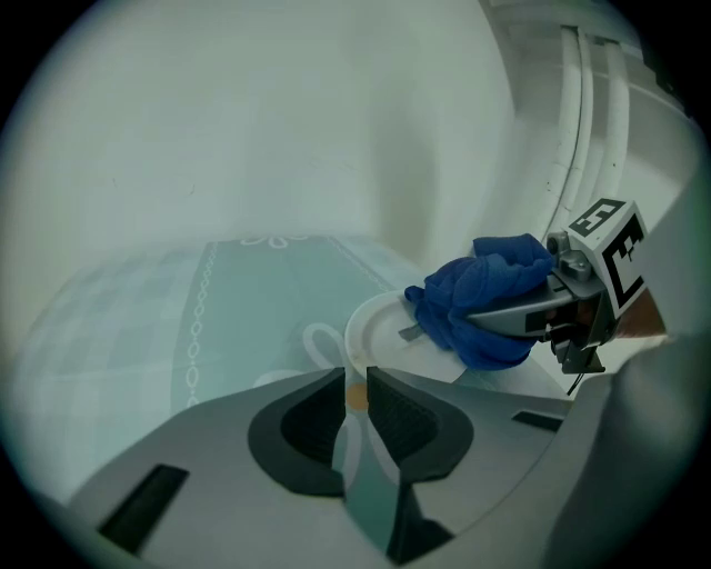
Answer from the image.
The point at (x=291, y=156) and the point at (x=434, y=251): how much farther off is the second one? Approximately 413 mm.
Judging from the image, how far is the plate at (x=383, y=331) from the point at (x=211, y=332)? Approximately 182 mm.
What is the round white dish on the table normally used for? It is normally used for serving or holding food.
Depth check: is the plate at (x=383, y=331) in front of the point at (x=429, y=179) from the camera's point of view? yep
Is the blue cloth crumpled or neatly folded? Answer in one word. Crumpled
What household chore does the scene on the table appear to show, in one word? Wiping
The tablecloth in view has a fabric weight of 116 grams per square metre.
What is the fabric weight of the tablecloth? 116 grams per square metre
